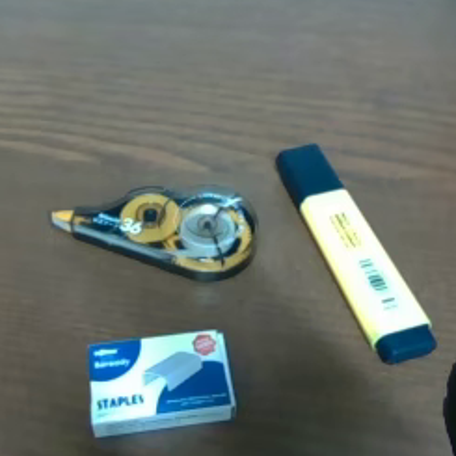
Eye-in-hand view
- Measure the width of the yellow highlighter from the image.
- 2.4 centimeters.
